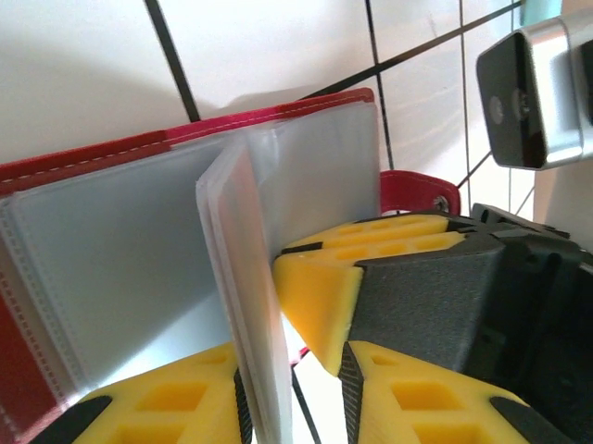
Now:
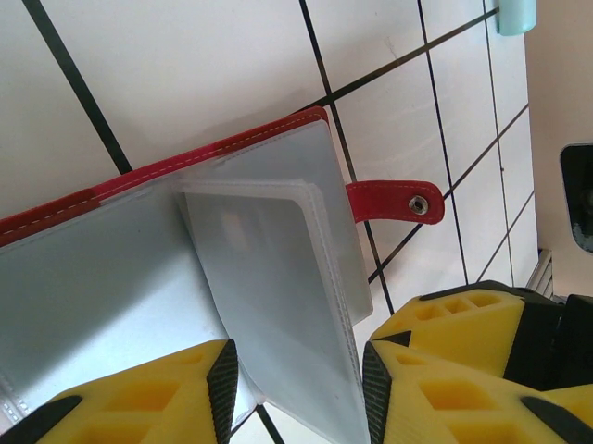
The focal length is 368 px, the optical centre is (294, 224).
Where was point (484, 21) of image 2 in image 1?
[511, 11]
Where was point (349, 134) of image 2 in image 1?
[390, 108]
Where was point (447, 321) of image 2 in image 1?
hidden
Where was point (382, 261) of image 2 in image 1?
hidden
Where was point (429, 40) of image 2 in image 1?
[464, 22]
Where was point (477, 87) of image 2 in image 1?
hidden
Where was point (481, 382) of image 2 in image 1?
on the gripper
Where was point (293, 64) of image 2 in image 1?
[348, 29]
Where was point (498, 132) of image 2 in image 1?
hidden
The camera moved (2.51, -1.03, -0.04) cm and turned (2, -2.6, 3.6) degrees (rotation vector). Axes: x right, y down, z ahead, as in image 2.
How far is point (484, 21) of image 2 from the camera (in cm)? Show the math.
In image 1: (511, 11)
Lens distortion: small
Without the rotation = (511, 11) rotated by (-2, 2.6, -3.6) degrees = (516, 9)
Disparity in x = 516 - 484 = 32 px
Pixels from centre = 516 - 294 = 222 px
Depth = (focal length * move right - pixels from centre * move ahead) / disparity = (368 * 2.51 - 222 * (-0.04)) / 32 = (923.68 - (-8.88)) / 32 = 932.56 / 32 = 29.1 cm
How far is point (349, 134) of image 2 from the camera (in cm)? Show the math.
In image 1: (390, 108)
Lens distortion: small
Without the rotation = (390, 108) rotated by (-2, 2.6, -3.6) degrees = (400, 114)
Disparity in x = 400 - 349 = 51 px
Pixels from centre = 400 - 294 = 106 px
Depth = (focal length * move right - pixels from centre * move ahead) / disparity = (368 * 2.51 - 106 * (-0.04)) / 51 = (923.68 - (-4.24)) / 51 = 927.92 / 51 = 18.2 cm
